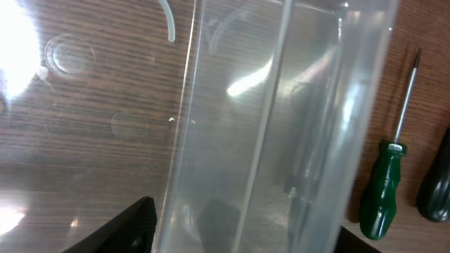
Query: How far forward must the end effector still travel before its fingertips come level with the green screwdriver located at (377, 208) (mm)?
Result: 46 millimeters
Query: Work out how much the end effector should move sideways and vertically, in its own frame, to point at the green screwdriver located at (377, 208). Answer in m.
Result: right 0.106 meters, down 0.047 meters
